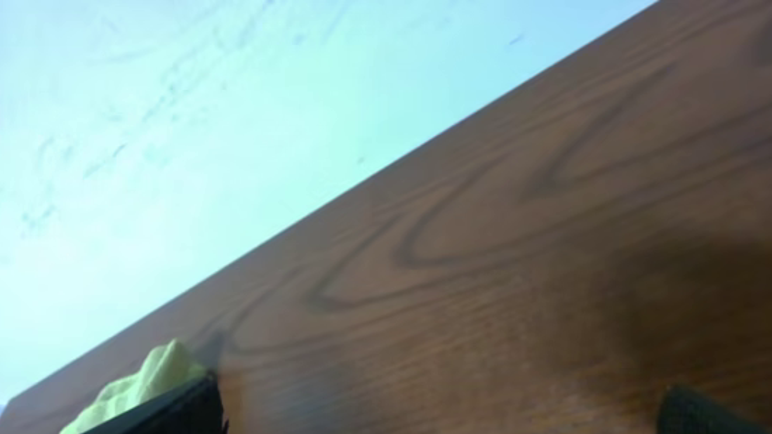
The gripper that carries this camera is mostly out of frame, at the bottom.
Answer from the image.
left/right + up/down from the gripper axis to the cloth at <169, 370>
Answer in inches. You'd move 8.6 inches to the left and 6.6 inches down.
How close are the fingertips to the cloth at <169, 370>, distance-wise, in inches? My estimate: 13.9 inches.
